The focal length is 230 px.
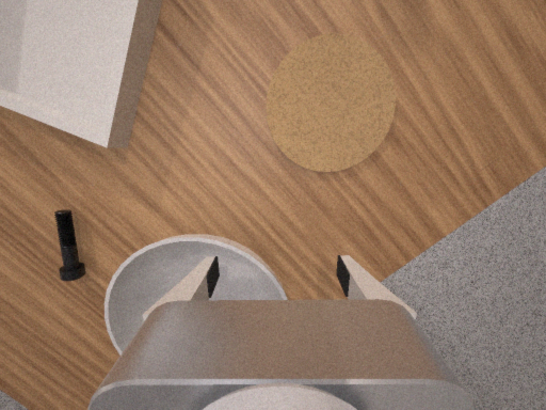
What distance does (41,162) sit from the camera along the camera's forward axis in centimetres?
20.7

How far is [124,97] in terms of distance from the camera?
0.175 m

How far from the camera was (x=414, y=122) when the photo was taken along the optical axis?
0.189m

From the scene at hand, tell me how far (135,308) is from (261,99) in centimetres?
20.8

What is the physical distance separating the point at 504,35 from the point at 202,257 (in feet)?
0.981

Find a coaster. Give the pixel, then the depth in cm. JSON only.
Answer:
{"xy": [331, 103], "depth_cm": 18.4}

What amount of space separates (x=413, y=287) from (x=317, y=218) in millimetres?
1364

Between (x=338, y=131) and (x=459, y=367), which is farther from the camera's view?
(x=459, y=367)

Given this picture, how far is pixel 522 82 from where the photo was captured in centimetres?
18.0

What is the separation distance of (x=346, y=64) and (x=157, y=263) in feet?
0.734

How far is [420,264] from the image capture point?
1.243 metres

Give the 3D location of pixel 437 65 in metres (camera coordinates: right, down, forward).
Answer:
(0.126, -0.107, 0.179)

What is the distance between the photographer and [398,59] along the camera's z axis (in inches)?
7.03

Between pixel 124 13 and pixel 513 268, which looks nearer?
pixel 124 13

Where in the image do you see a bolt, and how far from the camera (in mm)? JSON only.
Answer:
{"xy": [68, 247], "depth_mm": 212}

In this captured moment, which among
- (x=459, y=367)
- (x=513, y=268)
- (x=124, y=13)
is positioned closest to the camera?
(x=124, y=13)

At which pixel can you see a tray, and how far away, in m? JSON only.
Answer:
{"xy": [77, 63], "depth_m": 0.183}

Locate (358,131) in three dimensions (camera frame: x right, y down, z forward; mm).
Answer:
(69, -59, 188)

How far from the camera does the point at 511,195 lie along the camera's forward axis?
3.738 ft

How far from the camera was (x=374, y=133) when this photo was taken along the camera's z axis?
18.8 centimetres
